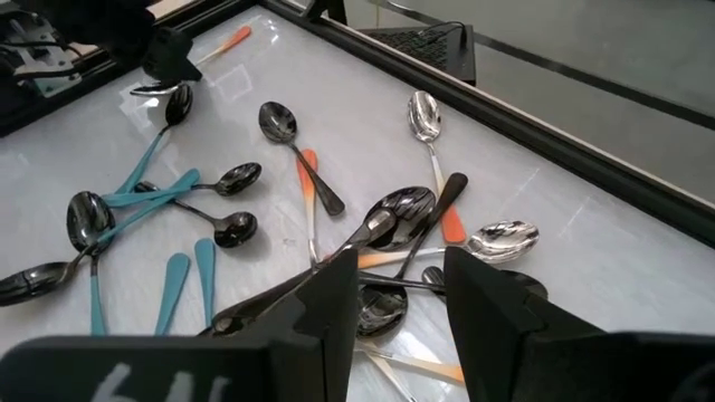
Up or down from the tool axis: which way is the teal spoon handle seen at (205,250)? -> Down.
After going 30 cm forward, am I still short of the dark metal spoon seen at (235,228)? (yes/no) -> No.
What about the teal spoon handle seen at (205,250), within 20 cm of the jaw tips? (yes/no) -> No.
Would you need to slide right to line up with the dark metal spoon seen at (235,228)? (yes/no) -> No.
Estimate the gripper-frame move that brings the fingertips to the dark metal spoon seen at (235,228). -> Left: 12.1 cm, down: 7.6 cm, forward: 19.4 cm.
